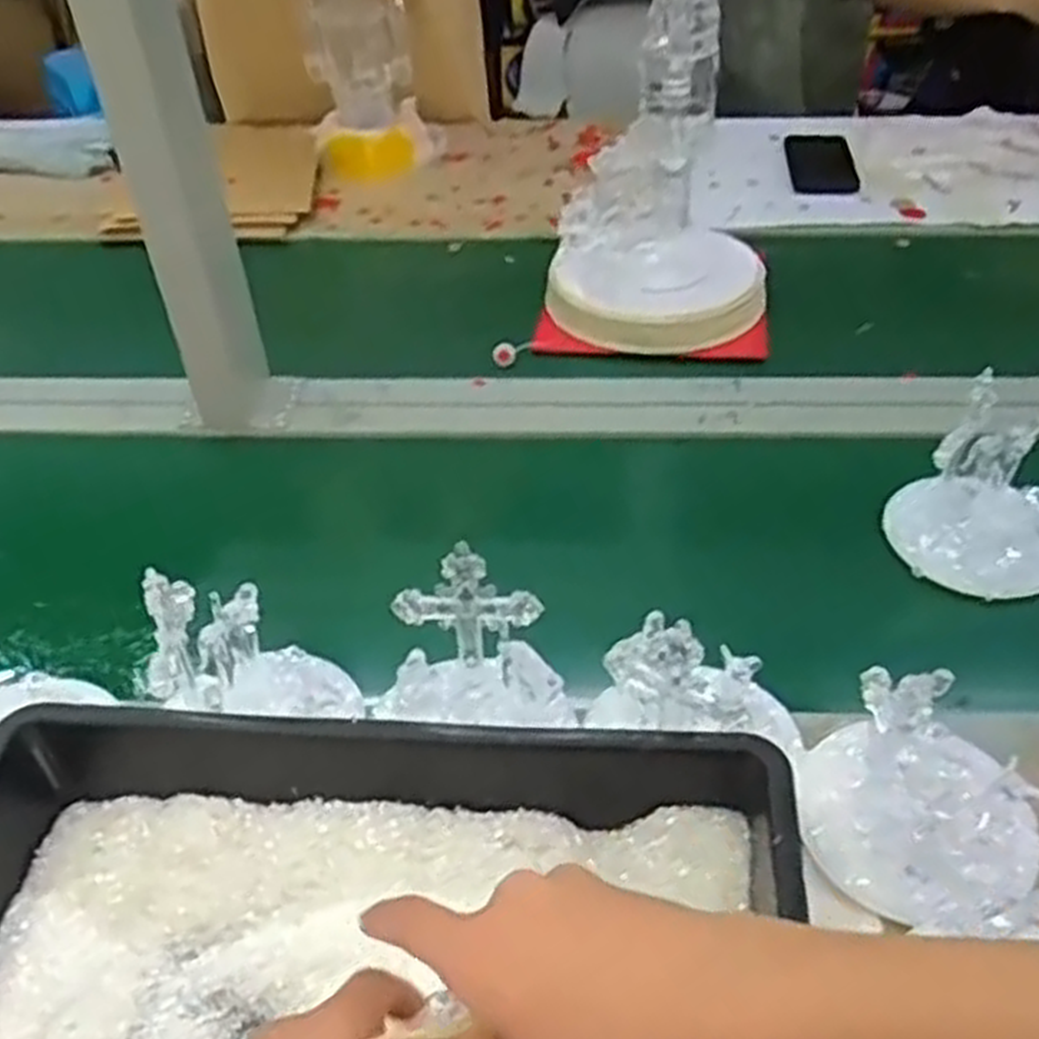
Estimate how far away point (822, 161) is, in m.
1.273
